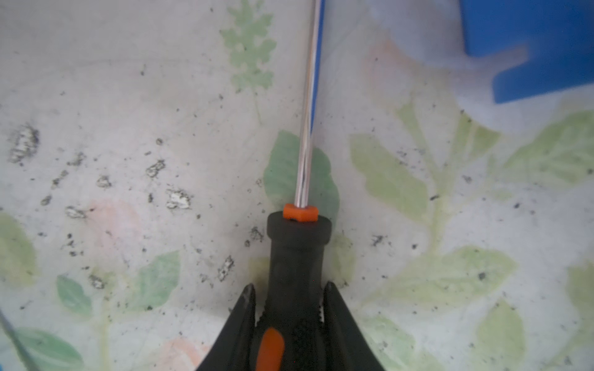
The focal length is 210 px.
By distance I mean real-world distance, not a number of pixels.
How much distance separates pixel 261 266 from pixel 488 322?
107 mm

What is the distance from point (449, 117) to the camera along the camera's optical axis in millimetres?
84

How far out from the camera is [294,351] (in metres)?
0.071

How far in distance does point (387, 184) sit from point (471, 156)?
3.6 cm

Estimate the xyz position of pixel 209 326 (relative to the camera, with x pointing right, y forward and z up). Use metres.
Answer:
(-0.038, 0.096, -0.063)

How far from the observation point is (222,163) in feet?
0.287

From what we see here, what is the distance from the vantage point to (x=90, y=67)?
0.083m

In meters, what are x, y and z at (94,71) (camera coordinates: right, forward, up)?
(-0.079, 0.084, 0.041)

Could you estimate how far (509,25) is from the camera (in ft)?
0.256

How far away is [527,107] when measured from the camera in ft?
0.274

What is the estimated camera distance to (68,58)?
0.083 meters

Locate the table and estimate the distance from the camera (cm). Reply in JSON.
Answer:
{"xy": [128, 129], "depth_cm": 8.6}

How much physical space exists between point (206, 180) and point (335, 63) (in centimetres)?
6.9

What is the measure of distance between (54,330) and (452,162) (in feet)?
0.632

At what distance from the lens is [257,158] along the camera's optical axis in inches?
3.43
